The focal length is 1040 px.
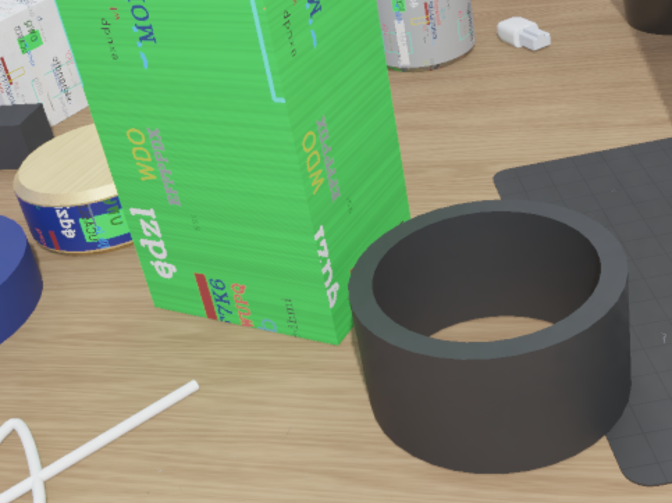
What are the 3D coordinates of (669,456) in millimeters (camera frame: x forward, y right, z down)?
(331, 106, 65)

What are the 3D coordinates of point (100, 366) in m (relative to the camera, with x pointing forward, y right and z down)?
(0.425, -0.096, 0.047)

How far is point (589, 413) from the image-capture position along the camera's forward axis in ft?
1.091

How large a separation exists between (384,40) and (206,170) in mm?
252

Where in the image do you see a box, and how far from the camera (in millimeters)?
(237, 104), 363 millimeters

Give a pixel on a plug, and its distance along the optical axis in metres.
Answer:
(522, 34), 0.614 metres

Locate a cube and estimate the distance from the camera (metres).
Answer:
(14, 134), 0.587 metres

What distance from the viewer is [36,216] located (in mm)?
496

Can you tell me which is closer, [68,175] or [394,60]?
[68,175]

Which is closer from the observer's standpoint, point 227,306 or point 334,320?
point 334,320

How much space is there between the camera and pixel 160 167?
40.1cm

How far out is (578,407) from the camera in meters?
0.329

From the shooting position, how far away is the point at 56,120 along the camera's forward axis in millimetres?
645

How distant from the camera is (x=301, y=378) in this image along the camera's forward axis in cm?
39.6

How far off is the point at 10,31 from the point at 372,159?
0.298m

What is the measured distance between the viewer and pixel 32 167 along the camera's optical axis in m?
0.516

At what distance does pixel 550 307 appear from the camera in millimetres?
393

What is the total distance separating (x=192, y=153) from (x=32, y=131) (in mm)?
243

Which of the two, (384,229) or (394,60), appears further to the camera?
(394,60)

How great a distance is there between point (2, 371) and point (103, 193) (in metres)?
0.097
